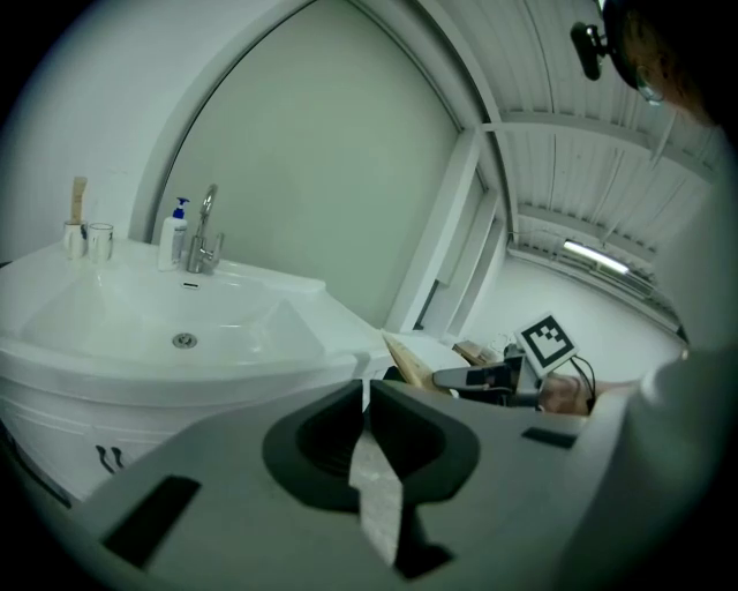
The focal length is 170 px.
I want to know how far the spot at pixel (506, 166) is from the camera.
Approximately 142 centimeters.
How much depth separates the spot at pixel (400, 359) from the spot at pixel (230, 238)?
Approximately 29 centimeters.
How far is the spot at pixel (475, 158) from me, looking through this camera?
Approximately 122 centimeters.
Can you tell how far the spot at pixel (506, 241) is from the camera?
Approximately 295 centimeters.
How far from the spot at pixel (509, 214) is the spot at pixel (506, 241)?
Approximately 81 centimeters.
